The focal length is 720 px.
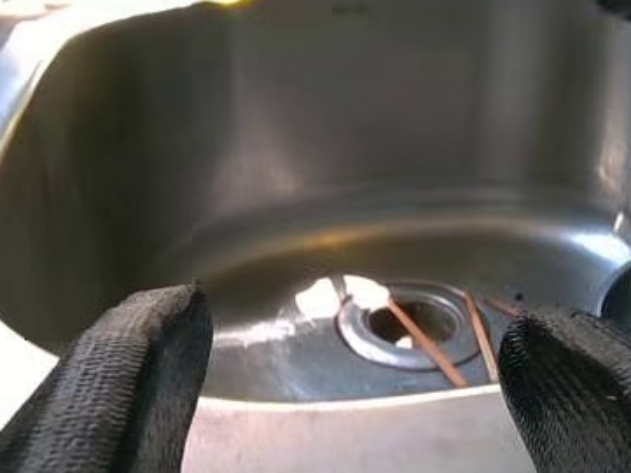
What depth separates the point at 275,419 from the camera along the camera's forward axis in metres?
0.120

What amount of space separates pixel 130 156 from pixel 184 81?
0.245 ft

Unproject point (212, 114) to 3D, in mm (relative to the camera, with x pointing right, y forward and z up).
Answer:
(-75, 523, 90)

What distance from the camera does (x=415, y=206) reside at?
60.0 cm

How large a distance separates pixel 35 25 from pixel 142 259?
0.160 metres

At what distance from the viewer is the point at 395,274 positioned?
55.9 cm

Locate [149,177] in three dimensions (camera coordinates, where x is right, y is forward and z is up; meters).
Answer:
(-0.112, 0.483, 0.040)

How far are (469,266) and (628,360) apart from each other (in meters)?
0.494

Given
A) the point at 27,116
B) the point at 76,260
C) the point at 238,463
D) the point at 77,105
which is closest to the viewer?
the point at 238,463

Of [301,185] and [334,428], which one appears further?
[301,185]

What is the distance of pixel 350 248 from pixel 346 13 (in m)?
0.182

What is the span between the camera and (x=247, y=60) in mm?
528

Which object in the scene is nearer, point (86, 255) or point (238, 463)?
point (238, 463)

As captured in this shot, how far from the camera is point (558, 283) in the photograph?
538mm

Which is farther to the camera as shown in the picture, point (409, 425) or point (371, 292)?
point (371, 292)

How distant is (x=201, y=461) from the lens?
113mm

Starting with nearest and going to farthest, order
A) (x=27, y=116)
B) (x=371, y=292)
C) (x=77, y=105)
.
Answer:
(x=27, y=116), (x=77, y=105), (x=371, y=292)

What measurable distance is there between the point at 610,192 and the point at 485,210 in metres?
0.099

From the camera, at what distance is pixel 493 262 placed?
564mm

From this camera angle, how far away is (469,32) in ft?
1.817

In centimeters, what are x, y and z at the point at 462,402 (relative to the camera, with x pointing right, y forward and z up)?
(2.6, 12.3, -2.9)

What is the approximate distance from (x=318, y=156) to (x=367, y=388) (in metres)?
0.209

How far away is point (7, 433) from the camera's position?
0.066 metres
